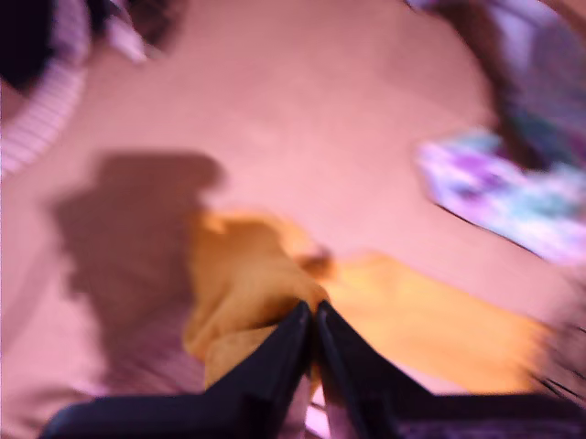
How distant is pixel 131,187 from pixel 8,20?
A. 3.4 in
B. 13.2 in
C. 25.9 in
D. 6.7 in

D. 6.7 in

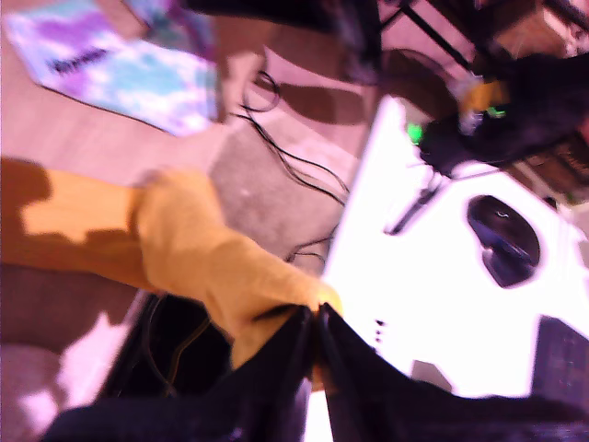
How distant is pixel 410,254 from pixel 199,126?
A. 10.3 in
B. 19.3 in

A. 10.3 in

